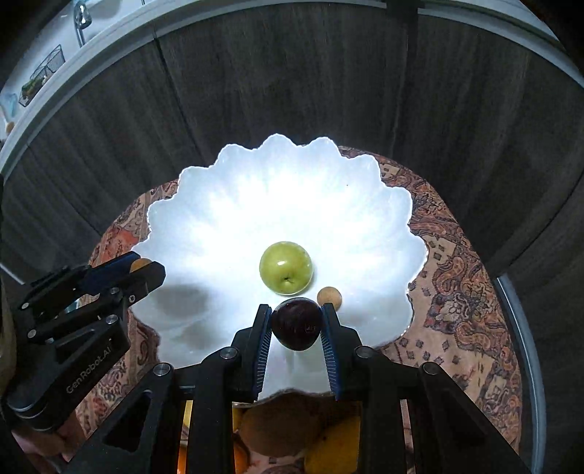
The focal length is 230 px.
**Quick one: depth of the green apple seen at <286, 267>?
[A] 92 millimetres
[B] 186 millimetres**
[B] 186 millimetres

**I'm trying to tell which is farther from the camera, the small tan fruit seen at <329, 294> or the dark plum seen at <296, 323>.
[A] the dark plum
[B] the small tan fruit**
[B] the small tan fruit

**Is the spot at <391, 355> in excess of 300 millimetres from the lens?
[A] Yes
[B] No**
[B] No

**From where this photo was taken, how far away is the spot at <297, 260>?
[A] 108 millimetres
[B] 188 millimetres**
[B] 188 millimetres

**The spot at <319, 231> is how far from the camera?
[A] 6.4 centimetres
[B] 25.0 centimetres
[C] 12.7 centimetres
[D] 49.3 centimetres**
[B] 25.0 centimetres

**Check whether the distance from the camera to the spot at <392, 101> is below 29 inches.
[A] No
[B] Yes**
[B] Yes

